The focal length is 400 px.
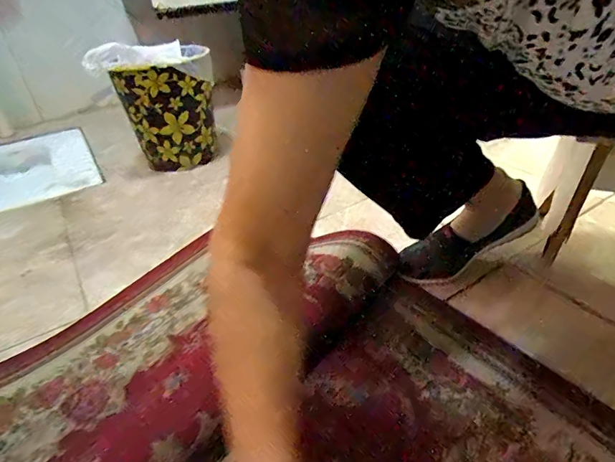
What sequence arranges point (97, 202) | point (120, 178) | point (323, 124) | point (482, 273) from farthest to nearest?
1. point (120, 178)
2. point (97, 202)
3. point (482, 273)
4. point (323, 124)

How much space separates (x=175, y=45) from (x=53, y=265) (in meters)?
0.660

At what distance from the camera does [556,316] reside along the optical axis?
60.4 cm

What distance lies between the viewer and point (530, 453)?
1.341 feet

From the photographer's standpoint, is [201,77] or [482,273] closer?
[482,273]

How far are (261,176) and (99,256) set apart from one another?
2.063 ft

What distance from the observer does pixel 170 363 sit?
19.00 inches

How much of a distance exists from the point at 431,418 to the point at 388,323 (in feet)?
0.407

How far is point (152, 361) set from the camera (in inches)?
19.62

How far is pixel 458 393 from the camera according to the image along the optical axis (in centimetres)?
47.1

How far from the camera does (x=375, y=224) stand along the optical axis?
768 millimetres

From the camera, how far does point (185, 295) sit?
62.7 cm

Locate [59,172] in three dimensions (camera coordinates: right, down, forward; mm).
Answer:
(-859, -202, 1380)

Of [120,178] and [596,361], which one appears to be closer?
[596,361]

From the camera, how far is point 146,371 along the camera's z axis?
48.6 centimetres

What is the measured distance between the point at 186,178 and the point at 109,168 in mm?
360

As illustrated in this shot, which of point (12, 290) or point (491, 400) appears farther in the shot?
point (12, 290)

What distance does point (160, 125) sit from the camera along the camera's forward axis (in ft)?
3.165

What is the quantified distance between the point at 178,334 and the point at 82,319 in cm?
19.0

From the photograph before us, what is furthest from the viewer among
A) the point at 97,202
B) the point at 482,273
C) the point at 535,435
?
the point at 97,202

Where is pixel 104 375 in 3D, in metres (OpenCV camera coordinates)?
(-0.253, 0.180, 0.497)

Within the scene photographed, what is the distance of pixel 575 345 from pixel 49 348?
0.744m

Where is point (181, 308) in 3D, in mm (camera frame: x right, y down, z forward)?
(-184, 114, 584)
